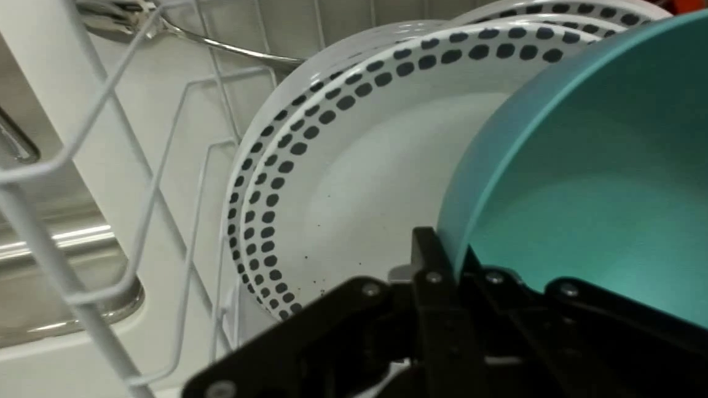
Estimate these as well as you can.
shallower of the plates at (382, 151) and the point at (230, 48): the plates at (382, 151)
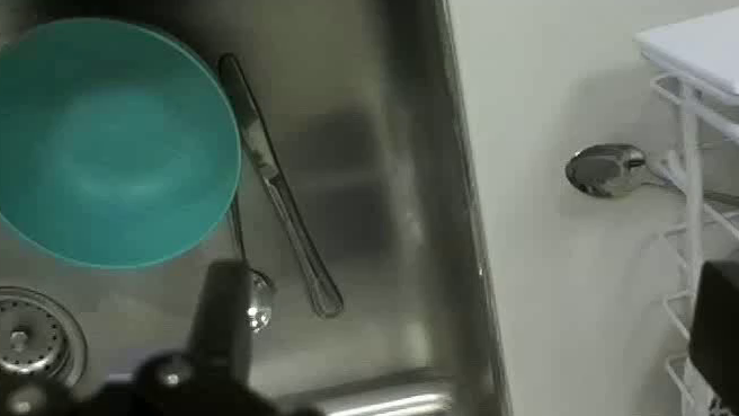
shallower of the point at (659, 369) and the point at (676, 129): the point at (676, 129)
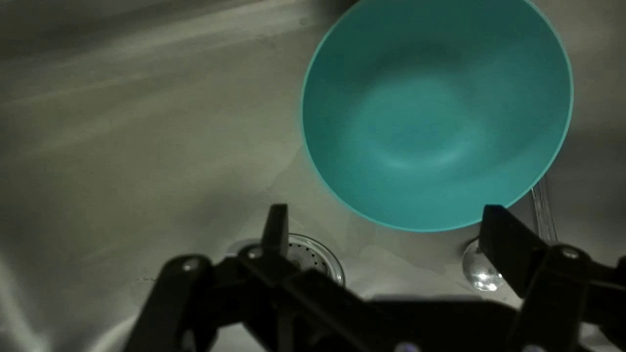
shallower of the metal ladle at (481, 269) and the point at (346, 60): the point at (346, 60)
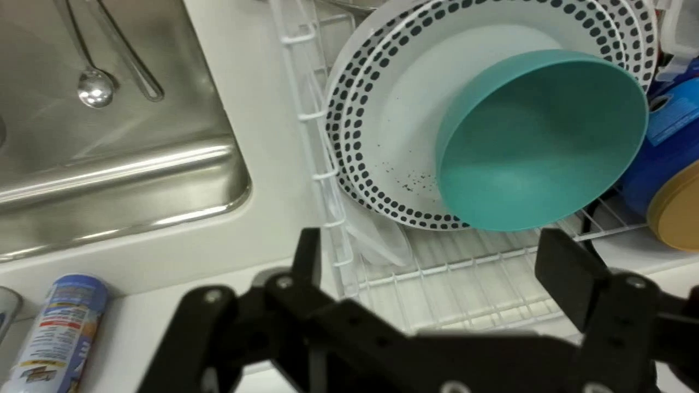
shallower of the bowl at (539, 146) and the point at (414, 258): the bowl at (539, 146)
